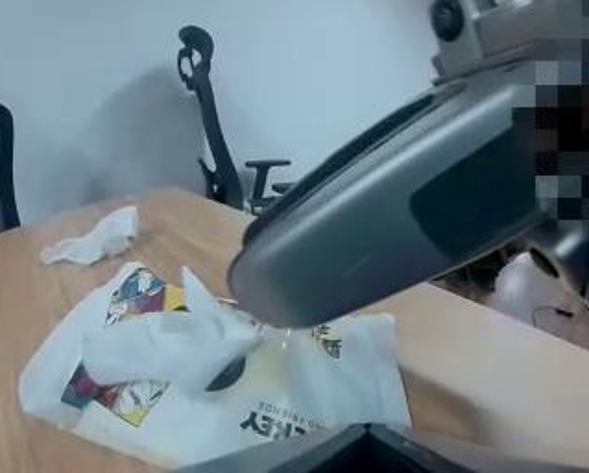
1. Distance of the pack located at (159, 400) from the lens? Tell me briefly.
0.086 m from the camera.
2. For this image, determine the depth of the spot at (157, 265). Tell me briefly.
Looks like 0.261 m.
3. Say how far the spot at (503, 231) is from the pack located at (159, 400). Tell me briefly.
It comes to 0.120 m.
